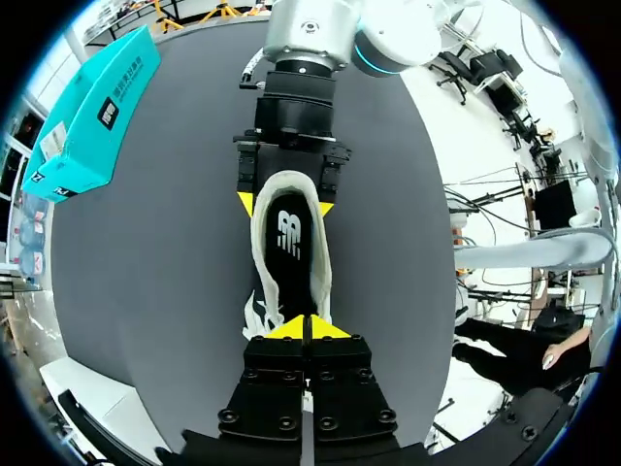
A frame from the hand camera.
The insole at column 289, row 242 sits 25.3 centimetres from the camera.
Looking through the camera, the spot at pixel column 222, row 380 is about 25.1 centimetres away.
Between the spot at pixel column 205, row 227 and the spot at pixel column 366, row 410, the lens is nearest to the spot at pixel column 366, row 410.
